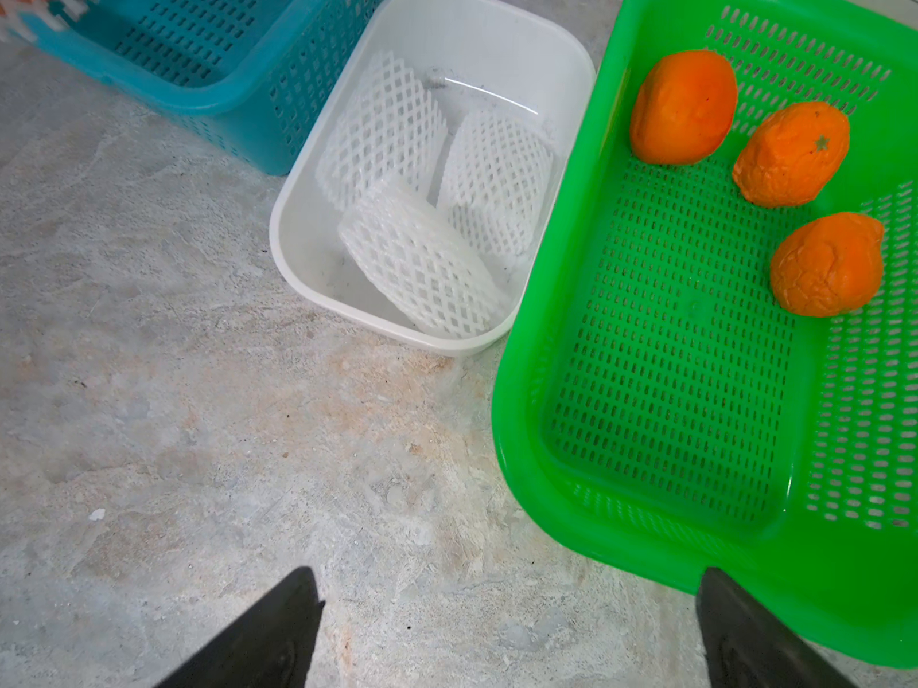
Suppose the orange at x=685, y=106 is to be moved into the bare round bright-orange fruit at x=826, y=264's column of the photo. Is the needed shift toward the left? -> no
After rotating the image 360 degrees, does the bare round bright-orange fruit at x=826, y=264 appear to the left of the orange at x=685, y=106? -> no
With image rows numbered from the top starting at zero, is the row number of the orange at x=685, y=106 smaller than that of the bare round bright-orange fruit at x=826, y=264? -> yes
